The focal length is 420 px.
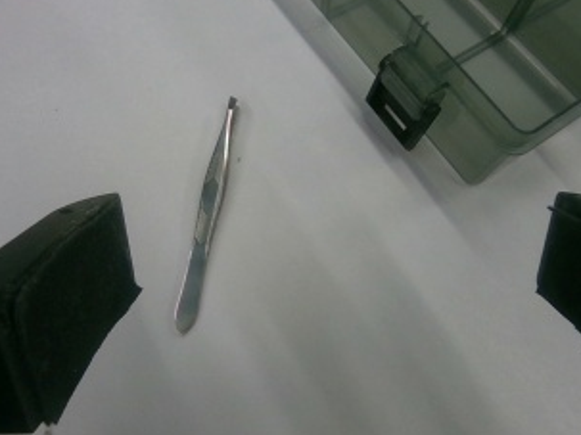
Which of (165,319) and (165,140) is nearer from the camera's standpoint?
(165,319)

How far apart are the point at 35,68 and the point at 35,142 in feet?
0.117

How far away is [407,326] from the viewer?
139 mm

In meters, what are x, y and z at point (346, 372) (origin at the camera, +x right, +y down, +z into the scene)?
(0.018, 0.051, 0.135)

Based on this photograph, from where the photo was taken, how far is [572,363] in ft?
0.441

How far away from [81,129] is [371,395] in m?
0.145

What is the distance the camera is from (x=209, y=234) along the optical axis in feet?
0.491

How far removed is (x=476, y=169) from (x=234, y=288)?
9.3 cm

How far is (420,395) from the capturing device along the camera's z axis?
132 millimetres

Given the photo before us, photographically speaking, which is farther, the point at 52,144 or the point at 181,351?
the point at 52,144

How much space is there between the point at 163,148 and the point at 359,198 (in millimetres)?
77

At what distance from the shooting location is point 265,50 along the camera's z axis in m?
0.176

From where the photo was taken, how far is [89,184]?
0.158 metres

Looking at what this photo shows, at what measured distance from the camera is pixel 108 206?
0.267ft

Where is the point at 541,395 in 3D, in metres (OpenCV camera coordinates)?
(0.081, 0.058, 0.131)

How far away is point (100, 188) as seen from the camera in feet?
0.515

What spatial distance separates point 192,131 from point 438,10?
119 millimetres

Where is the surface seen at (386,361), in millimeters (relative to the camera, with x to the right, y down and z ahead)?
(32, 47, 136)

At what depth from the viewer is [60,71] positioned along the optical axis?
17.4 cm

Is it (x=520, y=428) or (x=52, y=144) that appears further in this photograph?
(x=52, y=144)

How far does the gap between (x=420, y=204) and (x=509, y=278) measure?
0.132ft
